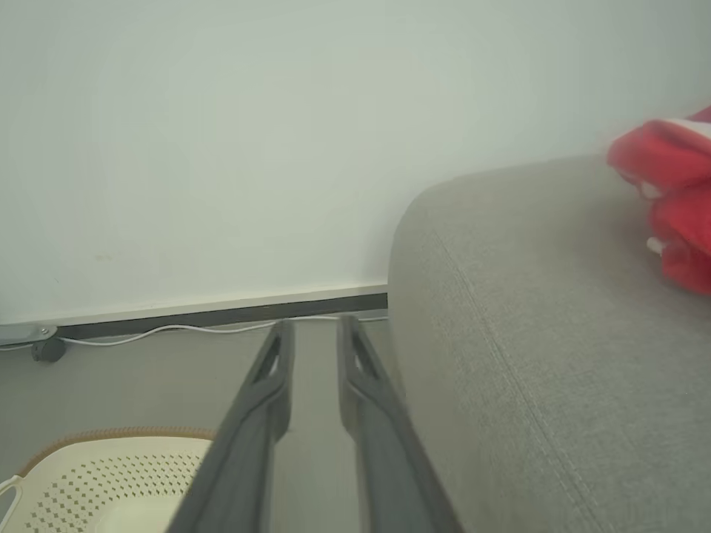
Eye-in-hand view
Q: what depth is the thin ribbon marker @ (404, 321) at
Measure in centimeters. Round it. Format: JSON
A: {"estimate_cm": null}
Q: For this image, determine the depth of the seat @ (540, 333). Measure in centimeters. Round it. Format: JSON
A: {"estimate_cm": 26}
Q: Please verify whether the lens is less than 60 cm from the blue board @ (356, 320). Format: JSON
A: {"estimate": null}
